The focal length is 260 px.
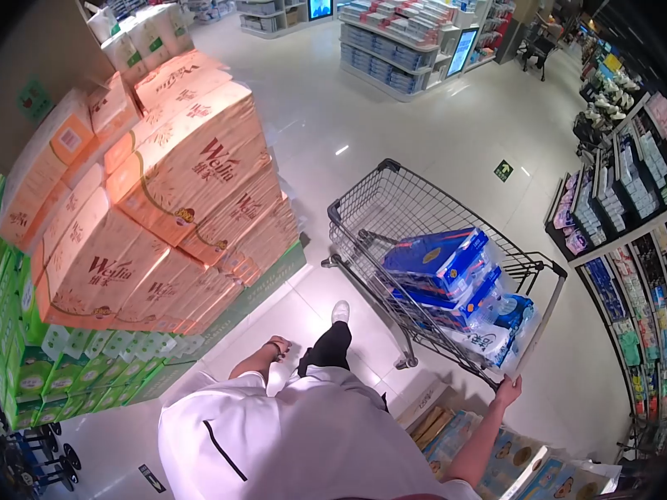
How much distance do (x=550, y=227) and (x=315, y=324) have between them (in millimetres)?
2109

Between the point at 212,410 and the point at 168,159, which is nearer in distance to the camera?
the point at 212,410

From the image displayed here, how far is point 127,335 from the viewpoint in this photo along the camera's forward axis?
601mm

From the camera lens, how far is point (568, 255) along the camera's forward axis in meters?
1.585

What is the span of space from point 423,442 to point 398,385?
45.7 cm

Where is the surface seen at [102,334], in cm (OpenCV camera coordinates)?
(-66.1, 23.2, 47.9)

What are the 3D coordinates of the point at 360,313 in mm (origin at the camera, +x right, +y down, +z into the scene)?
(157, 368, 1466)

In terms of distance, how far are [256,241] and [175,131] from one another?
58.1 cm

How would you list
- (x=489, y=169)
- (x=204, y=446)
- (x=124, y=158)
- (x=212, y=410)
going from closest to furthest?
(x=204, y=446) → (x=212, y=410) → (x=124, y=158) → (x=489, y=169)

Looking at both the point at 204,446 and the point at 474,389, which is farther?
the point at 474,389

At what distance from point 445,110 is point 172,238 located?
255.6 cm

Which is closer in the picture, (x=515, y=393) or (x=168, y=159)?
(x=168, y=159)

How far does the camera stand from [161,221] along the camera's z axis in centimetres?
45.9

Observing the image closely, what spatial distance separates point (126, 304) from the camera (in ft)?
1.663

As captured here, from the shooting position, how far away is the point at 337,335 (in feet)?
4.492

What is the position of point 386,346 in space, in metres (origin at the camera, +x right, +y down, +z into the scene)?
(0.320, 0.571, 1.427)

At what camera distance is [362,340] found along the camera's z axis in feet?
4.684

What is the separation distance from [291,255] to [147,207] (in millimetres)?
945

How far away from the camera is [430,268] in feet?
2.254

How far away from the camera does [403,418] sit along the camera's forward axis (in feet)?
4.065

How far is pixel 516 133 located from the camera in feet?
6.193

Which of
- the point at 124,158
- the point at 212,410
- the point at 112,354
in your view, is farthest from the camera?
the point at 112,354

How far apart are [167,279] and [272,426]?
0.567m
